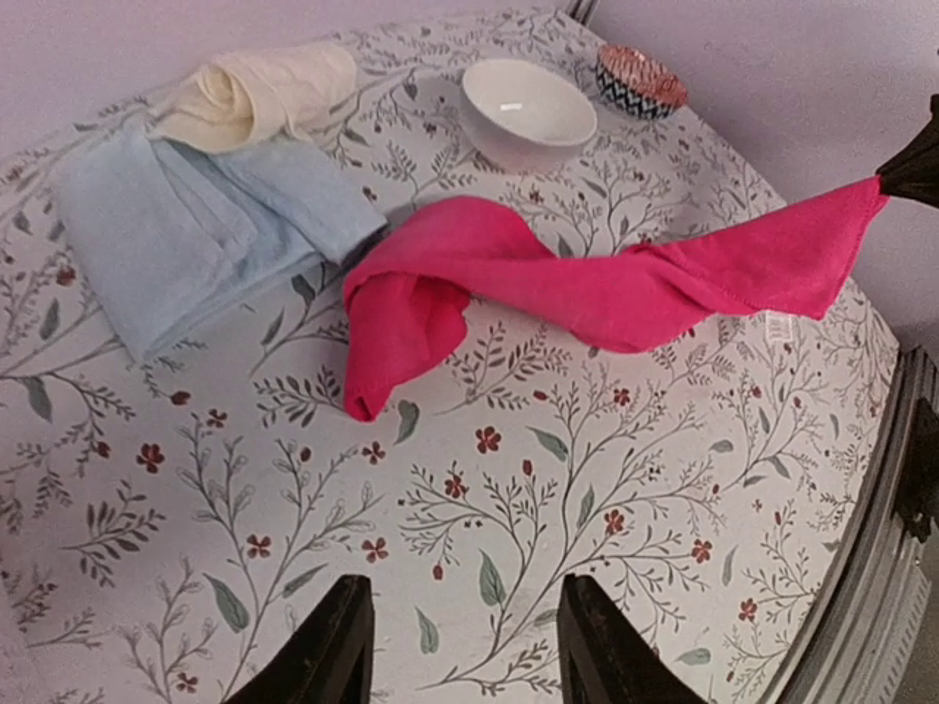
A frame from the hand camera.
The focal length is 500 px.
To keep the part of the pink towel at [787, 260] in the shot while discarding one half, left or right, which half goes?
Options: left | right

left

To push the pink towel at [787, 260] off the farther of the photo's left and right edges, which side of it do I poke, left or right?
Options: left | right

right

